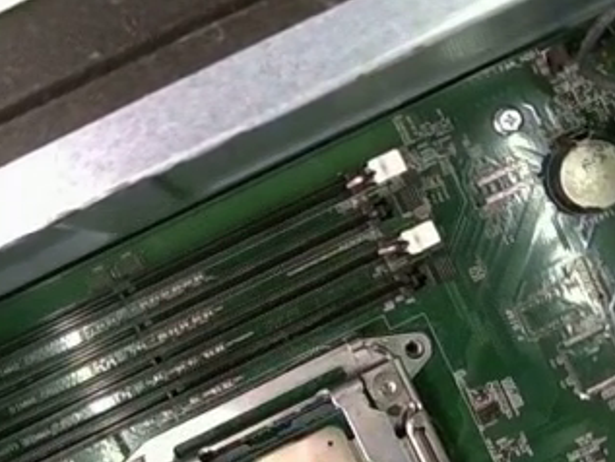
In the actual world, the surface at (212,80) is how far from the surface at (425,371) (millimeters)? I get 165 mm.
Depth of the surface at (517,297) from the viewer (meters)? Approximately 0.220 m.
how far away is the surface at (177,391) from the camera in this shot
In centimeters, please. Roughly 21.3 cm from the viewpoint.
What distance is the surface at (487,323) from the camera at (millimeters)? About 219 mm.
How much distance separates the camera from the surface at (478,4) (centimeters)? I'd estimate 7.0 cm.
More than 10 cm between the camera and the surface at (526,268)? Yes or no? Yes
